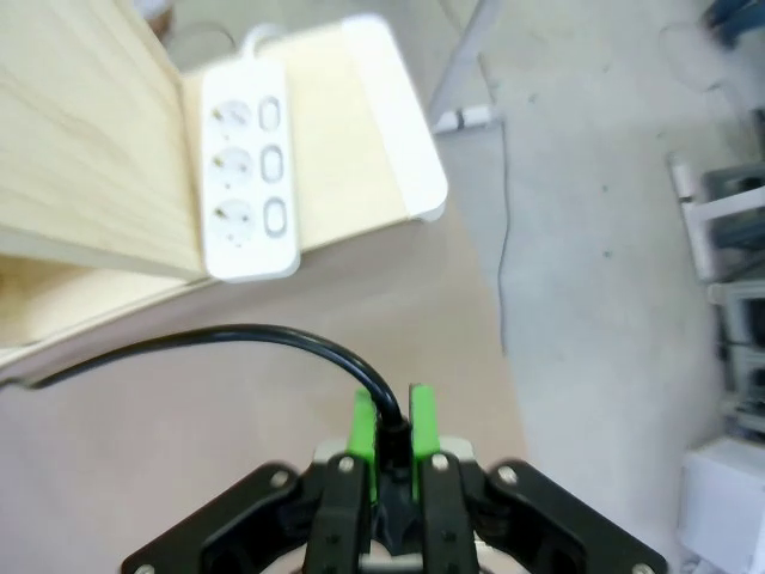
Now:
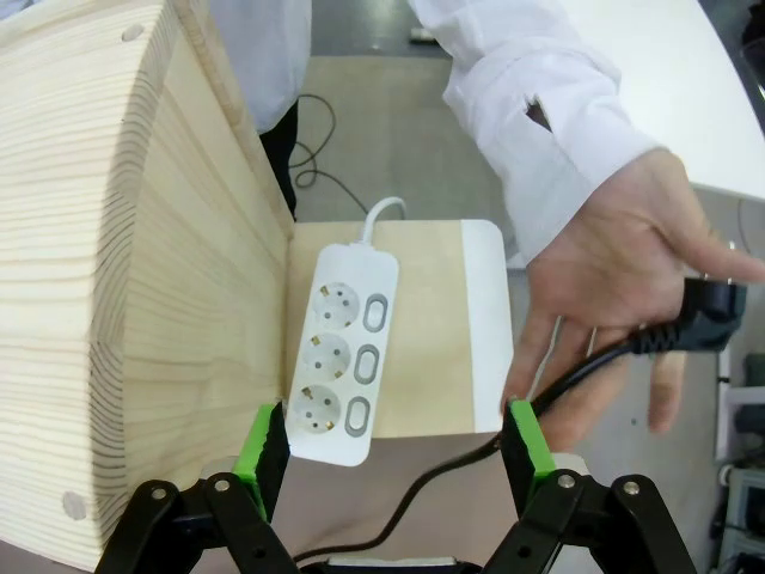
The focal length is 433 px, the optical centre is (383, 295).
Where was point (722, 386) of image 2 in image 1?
[686, 206]
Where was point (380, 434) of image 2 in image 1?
[308, 241]
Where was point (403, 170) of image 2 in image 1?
hidden
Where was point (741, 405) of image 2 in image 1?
[713, 220]
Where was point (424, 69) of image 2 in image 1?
out of view
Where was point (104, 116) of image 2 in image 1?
out of view
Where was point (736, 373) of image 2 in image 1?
[698, 191]
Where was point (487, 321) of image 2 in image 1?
[391, 103]
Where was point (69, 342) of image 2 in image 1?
out of view
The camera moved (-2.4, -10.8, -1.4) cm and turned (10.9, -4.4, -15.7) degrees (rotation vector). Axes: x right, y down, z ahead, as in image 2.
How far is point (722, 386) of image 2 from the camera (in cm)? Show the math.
Match in image 1: (686, 206)
Lens distortion: too large to triangulate
Depth by eye ≈ 131.2 cm
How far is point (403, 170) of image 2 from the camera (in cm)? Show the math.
Match in image 1: hidden, so can't triangulate
Depth by eye ≈ 140.5 cm
